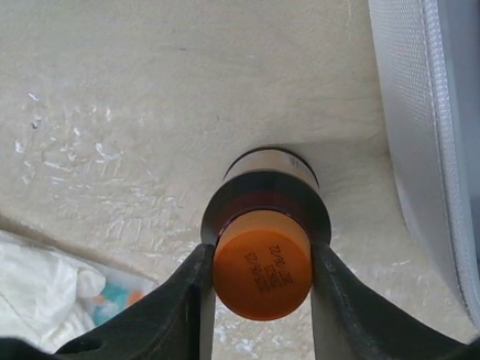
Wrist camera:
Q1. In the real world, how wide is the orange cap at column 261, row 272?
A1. 2.6 cm.

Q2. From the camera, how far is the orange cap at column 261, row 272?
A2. 12.9 cm.

